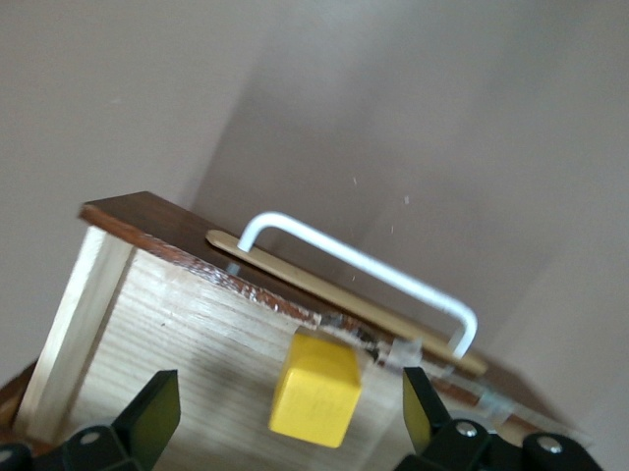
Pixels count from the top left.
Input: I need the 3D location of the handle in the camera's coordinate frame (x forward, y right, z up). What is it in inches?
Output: 9.3, 2.3, -1.2
